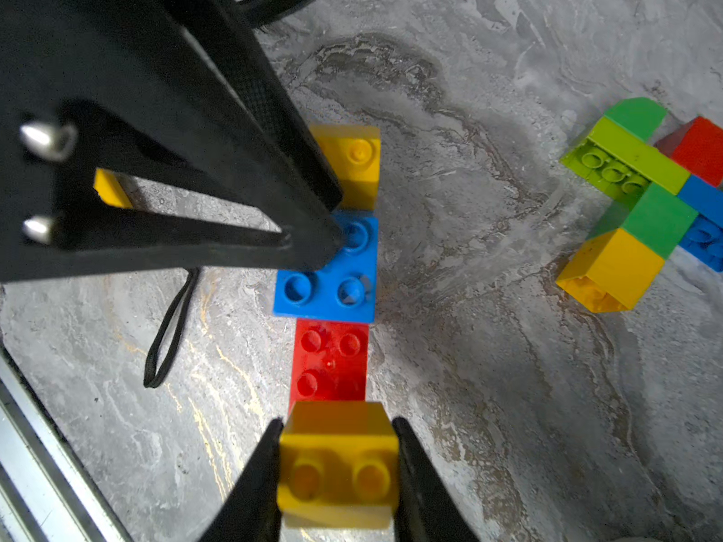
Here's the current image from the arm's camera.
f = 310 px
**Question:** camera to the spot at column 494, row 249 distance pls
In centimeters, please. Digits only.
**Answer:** 23.7

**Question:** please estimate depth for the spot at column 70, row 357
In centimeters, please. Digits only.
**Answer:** 21.9

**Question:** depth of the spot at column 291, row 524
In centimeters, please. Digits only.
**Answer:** 8.1

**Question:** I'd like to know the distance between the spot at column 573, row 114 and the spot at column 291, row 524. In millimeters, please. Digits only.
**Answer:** 313

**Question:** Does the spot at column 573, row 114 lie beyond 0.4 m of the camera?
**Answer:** no

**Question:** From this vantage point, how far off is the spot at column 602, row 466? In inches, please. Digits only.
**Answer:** 8.4

